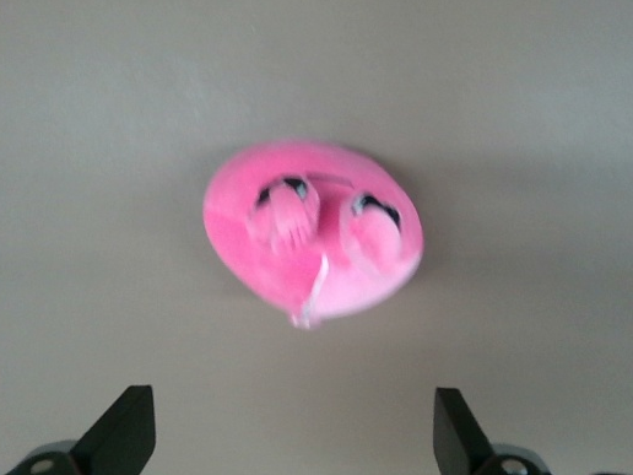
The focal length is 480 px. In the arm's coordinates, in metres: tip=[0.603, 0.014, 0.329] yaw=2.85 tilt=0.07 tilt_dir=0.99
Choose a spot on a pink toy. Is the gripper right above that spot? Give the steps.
Pink toy: at (308, 219)
Spot straight below the gripper: (315, 279)
Offset right in the image ≈ -0.002 m
Offset up in the image ≈ 0.049 m
Image right, in the arm's axes = (cos(yaw), sin(yaw)) = (cos(2.85), sin(2.85)) = (-0.958, 0.287)
Image up, in the arm's axes = (-sin(yaw), cos(yaw)) = (-0.287, -0.958)
Move = offset right × image right + offset up × image up = -0.002 × (-0.958, 0.287) + 0.049 × (-0.287, -0.958) = (-0.012, -0.048) m
Target = tip + move = (0.603, 0.014) + (-0.012, -0.048) = (0.591, -0.034) m
Length of the move = √((-0.012)² + (-0.048)²) = 0.049 m
Lined up (within 0.02 m)? 0.049 ≥ 0.02, so no
